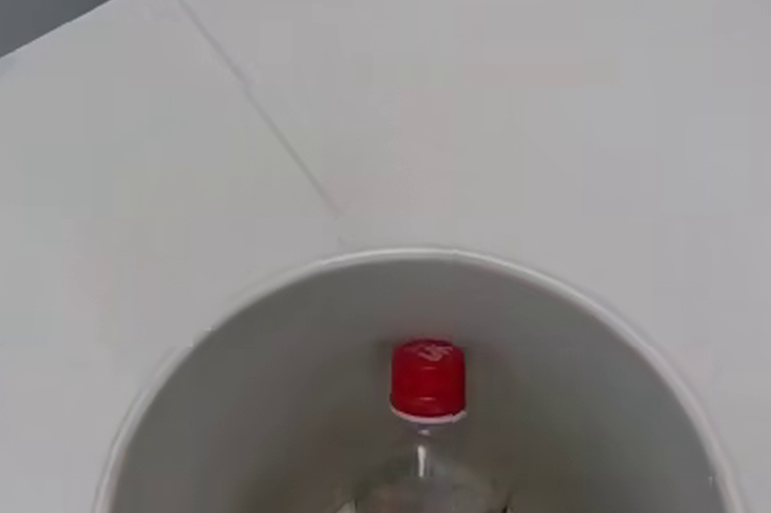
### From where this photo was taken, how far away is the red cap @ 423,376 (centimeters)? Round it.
roughly 32cm

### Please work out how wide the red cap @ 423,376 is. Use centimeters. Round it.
roughly 3cm

